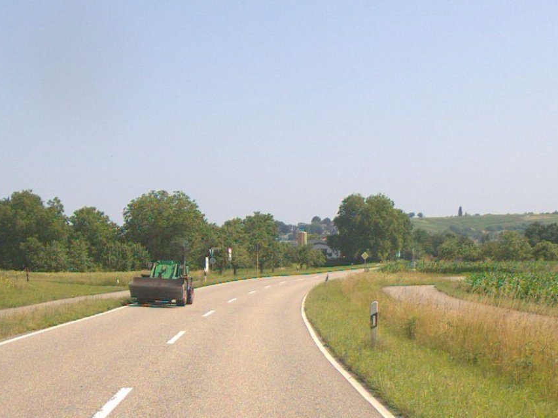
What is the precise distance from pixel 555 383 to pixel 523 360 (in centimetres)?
147

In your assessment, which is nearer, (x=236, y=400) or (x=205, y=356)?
(x=236, y=400)

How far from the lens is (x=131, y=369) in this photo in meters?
15.8

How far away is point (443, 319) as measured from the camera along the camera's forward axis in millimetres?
20818

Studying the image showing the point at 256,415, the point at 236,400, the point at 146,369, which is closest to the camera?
the point at 256,415

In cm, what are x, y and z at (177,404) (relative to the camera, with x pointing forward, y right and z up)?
(1212, -118, -217)

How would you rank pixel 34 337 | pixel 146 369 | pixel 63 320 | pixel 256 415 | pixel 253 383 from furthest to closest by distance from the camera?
pixel 63 320 → pixel 34 337 → pixel 146 369 → pixel 253 383 → pixel 256 415

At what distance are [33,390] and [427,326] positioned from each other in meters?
10.8

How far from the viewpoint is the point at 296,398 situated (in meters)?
13.1

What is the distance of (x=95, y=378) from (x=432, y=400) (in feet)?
17.6

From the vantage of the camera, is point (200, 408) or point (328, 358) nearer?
point (200, 408)

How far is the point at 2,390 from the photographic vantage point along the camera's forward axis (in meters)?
12.9

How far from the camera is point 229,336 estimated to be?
80.5 feet

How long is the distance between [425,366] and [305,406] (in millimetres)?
3699

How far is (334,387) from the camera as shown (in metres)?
14.5

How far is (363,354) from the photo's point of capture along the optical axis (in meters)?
16.8

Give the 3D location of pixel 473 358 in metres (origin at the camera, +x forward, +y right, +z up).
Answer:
(16.50, 3.05, -2.24)

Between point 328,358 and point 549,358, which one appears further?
point 328,358

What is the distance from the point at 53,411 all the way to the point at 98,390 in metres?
2.07

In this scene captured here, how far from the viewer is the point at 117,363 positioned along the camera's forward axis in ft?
55.6

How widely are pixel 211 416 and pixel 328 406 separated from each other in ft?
6.07

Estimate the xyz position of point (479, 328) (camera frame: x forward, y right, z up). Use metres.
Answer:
(17.07, 3.24, -1.85)

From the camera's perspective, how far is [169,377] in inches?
595
